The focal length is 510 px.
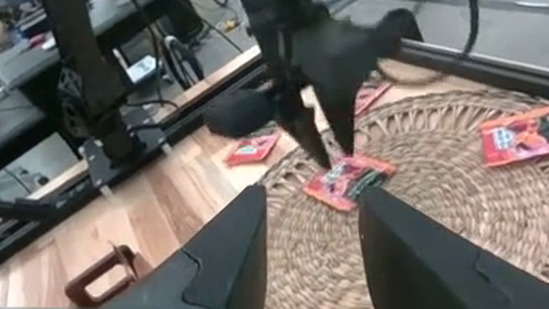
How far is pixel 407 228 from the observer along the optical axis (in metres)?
0.086

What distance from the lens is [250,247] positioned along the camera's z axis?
0.258ft

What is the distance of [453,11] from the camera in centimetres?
284.0

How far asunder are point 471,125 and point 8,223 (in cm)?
66.5

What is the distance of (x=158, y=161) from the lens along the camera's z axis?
0.755 m

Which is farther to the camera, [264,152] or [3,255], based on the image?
[3,255]

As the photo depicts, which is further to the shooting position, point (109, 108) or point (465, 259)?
point (109, 108)

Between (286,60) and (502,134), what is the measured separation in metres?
0.207

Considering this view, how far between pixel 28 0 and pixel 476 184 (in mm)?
1266

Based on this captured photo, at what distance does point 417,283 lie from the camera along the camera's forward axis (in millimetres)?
77

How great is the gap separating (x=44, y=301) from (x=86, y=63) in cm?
29.5

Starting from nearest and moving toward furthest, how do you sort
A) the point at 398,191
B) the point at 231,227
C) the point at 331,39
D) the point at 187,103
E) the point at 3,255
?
the point at 231,227, the point at 331,39, the point at 398,191, the point at 3,255, the point at 187,103

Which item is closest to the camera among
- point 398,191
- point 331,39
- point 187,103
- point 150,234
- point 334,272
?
point 331,39

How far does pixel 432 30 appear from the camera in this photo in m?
2.776

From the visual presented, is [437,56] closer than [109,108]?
Yes

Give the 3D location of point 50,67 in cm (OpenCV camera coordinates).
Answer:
(-45.7, -17.7, 101.7)

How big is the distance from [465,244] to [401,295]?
0.013m

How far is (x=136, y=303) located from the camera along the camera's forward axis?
0.061m

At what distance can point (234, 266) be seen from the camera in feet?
0.234

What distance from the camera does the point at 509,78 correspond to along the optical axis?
51.4cm

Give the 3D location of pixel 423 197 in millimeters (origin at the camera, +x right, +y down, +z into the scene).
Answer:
(129, 37, 446)

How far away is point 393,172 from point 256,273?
42.2 centimetres

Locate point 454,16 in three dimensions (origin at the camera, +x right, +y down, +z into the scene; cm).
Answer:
(100.7, -77.3, 279.7)
